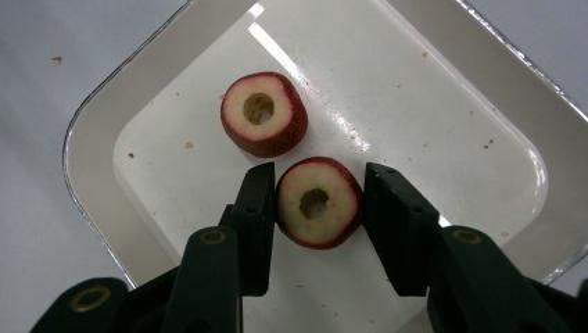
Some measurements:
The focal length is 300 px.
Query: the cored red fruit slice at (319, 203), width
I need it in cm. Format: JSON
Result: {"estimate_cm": 2.2}
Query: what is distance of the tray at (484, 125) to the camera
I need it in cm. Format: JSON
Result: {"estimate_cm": 10.9}
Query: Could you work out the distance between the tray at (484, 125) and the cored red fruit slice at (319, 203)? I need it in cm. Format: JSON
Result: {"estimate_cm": 7.0}
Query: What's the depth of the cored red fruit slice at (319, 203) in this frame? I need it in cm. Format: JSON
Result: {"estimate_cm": 8.7}
